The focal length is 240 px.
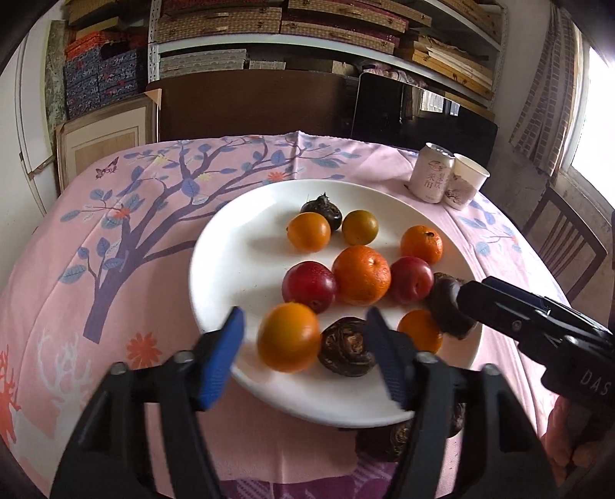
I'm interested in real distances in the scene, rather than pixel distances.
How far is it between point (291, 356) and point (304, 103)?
1.038m

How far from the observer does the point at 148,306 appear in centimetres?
16.3

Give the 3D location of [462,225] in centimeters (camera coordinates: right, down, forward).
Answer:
(24.9, -4.3, 31.0)

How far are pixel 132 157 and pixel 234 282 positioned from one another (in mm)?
392

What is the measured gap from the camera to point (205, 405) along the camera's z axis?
0.058 meters

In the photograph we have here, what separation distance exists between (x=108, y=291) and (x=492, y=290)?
0.945 feet

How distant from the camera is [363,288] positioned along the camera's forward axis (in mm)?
163

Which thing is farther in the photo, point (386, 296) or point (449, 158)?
point (449, 158)

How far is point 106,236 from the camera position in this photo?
0.209m

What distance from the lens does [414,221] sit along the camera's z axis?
0.836ft

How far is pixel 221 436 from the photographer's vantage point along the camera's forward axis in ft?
0.355

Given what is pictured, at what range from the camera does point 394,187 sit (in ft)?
1.190

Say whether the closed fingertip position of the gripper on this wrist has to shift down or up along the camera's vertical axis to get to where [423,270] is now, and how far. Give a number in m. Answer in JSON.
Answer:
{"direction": "up", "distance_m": 0.021}

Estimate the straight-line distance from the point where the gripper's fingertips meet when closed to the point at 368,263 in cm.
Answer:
6.4

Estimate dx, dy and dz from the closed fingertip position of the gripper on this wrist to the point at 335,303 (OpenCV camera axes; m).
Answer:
(0.025, 0.006, 0.054)

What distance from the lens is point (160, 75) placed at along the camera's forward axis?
0.680m

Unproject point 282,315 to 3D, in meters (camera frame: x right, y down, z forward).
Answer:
(-0.012, 0.034, 0.124)

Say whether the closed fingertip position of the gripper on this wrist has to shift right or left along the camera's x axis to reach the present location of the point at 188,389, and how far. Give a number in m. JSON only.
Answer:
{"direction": "left", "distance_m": 0.036}

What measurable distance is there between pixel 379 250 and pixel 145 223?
0.883 feet

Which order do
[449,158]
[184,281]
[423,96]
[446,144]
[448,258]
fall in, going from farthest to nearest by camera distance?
[446,144] > [423,96] > [449,158] > [448,258] > [184,281]

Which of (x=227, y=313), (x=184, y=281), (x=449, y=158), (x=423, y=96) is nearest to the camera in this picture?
(x=227, y=313)

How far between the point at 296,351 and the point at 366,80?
105.5cm

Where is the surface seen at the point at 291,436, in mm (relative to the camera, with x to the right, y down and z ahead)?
(-8, 116, 116)

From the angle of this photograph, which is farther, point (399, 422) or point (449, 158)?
point (449, 158)

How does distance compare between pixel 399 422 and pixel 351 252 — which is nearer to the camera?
pixel 399 422

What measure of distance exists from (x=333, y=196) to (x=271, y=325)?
194 millimetres

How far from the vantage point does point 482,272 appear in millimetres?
243
